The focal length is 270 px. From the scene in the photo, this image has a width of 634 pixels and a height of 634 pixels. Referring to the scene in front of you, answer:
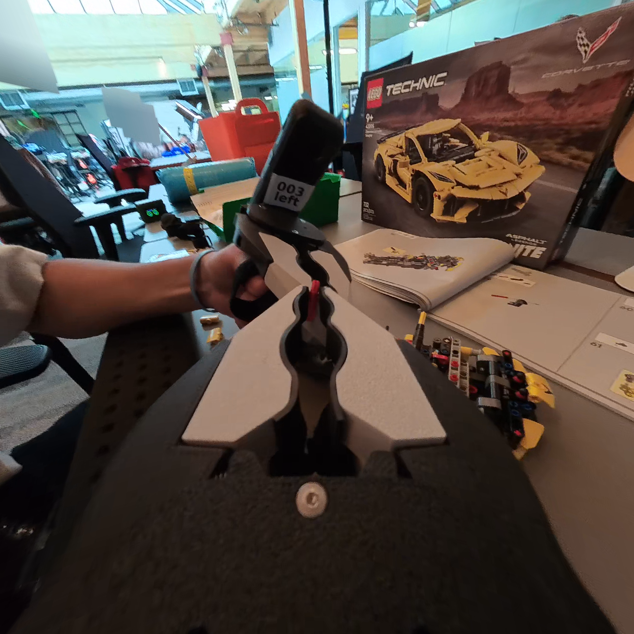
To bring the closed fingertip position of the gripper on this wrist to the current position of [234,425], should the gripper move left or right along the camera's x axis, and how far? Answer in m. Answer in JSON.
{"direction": "left", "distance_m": 0.020}

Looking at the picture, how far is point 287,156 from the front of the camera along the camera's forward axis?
0.207 m

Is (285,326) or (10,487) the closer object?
(285,326)

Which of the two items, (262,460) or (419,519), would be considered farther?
(262,460)

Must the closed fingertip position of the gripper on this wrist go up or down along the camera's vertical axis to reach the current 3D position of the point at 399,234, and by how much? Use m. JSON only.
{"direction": "up", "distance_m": 0.152}

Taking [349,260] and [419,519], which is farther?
[349,260]

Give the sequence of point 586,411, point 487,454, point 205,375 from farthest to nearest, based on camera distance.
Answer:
point 586,411 > point 205,375 > point 487,454

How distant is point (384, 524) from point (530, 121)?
0.469 m

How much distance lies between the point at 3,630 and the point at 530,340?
0.474 meters

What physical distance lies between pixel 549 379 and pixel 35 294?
21.30 inches

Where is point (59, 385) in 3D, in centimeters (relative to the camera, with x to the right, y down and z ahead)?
(-125.2, 33.3, 129.4)

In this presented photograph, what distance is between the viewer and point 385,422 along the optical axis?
0.068 m

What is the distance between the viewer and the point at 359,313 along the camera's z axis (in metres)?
0.110

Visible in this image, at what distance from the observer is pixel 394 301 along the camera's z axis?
357 millimetres

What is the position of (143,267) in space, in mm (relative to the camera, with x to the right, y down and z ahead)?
(-207, -59, 318)

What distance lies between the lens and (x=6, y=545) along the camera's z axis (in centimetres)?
20.4

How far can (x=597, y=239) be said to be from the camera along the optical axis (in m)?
0.439

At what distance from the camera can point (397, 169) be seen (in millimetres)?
509

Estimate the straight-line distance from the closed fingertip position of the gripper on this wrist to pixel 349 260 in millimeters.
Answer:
334

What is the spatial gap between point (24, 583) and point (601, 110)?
2.182ft

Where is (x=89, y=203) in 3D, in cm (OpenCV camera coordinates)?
(-382.7, -190.4, 447.7)

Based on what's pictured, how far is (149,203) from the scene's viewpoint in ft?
2.689

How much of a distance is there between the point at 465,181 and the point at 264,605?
1.689 feet

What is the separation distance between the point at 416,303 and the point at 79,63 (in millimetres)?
6658

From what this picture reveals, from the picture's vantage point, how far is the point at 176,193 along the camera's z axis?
1.037 m

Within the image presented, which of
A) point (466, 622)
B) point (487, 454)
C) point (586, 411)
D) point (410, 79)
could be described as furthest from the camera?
point (410, 79)

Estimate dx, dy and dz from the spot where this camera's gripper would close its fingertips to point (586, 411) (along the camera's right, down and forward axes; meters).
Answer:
(0.212, 0.089, 0.056)
